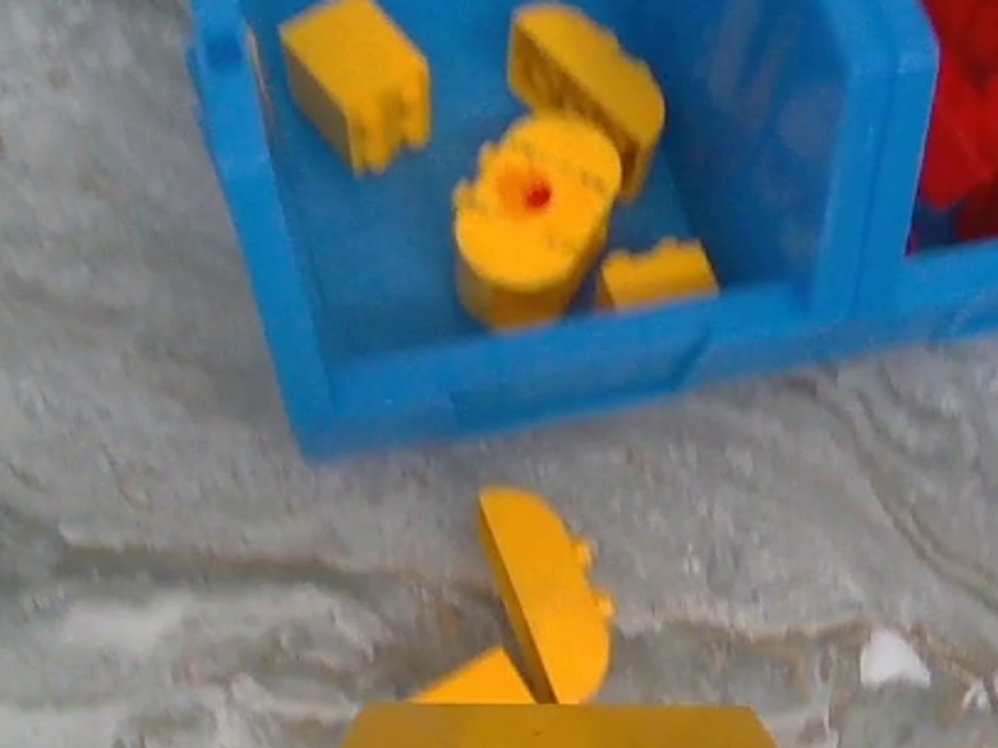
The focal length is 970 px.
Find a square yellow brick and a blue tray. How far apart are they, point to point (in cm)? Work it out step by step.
Square yellow brick: pixel (356, 72), depth ≈ 29.9 cm
Blue tray: pixel (776, 18), depth ≈ 24.2 cm
Gap in the image plane ≈ 11.6 cm
Depth gap = 29.9 - 24.2 = 5.7 cm
Total distance = √(gap in the image plane² + depth gap²) = √(11.6² + 5.7²) = 12.9 cm
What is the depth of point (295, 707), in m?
0.274
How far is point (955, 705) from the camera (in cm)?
28.6
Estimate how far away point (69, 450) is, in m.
0.294
